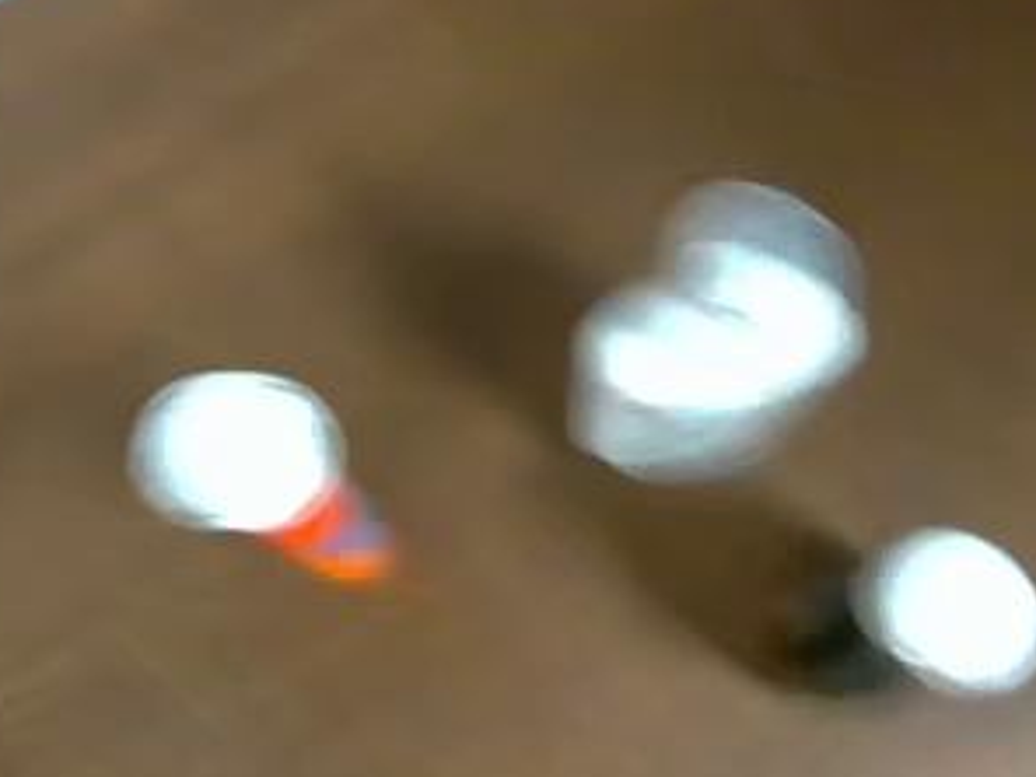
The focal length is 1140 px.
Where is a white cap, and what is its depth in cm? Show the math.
Location: (953, 614)
Endpoints: (907, 663), (1009, 562)
Size in the image = sqrt((1009 - 907)**2 + (663 - 562)**2) = 144 px
True size ~ 3.2 cm
Distance = focal length * true size / size in the image = 1140 * 3.2 / 144 = 25.3 cm
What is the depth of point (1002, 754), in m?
0.345
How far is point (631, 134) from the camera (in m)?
0.398
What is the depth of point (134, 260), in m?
0.406
